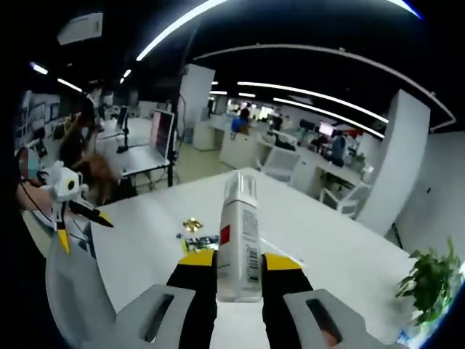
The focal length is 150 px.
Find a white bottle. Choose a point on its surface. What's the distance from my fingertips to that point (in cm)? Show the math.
Where the fingertips would meet: pixel (254, 243), depth ≈ 12.8 cm
White bottle: pixel (240, 254), depth ≈ 9.3 cm
Ahead = object depth - fingertip depth = 9.3 - 12.8 = -3.5 cm
Right of the fingertips ≈ -1.2 cm
Down from the fingertips ≈ -0.6 cm
Total distance = √(ahead² + right² + down²) = √((-3.5)² + (-1.2)² + (-0.6)²) = 3.7 cm
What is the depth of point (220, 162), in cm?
331.4
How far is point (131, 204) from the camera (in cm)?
55.1
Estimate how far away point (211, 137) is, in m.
3.875
